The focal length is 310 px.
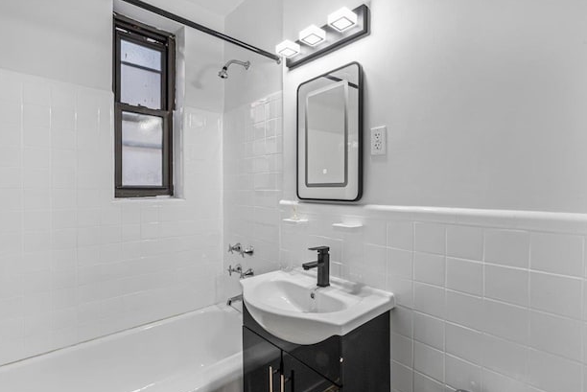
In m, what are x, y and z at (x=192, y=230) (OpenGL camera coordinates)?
(-0.74, -0.25, -2.23)

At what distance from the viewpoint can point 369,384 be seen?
114cm

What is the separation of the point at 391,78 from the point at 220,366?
1483mm

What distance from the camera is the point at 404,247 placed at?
120 centimetres

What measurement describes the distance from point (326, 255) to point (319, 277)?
11 centimetres

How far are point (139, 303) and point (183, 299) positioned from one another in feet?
0.97

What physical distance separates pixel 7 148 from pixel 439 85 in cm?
204

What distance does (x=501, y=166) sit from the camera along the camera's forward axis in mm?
960

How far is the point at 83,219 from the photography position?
178 cm

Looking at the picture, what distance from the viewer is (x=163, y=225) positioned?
2093 mm

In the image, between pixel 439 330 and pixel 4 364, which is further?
pixel 4 364

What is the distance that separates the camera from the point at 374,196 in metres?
1.31

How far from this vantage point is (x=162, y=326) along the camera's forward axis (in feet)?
6.60

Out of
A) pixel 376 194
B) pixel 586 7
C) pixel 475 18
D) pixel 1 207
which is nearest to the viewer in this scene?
pixel 586 7

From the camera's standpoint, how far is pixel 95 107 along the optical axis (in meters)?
1.81

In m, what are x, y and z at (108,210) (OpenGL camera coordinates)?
(-1.13, -0.09, -1.87)

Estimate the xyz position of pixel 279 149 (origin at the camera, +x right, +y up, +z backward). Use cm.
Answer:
(-8, 28, -183)

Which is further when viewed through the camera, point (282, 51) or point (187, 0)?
point (187, 0)

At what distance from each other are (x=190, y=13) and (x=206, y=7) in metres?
0.14

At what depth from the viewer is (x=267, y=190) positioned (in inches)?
76.0

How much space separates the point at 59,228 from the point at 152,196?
22.5 inches

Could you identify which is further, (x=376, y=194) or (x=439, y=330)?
(x=376, y=194)

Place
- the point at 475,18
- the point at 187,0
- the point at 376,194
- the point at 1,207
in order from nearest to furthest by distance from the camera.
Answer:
the point at 475,18
the point at 376,194
the point at 1,207
the point at 187,0
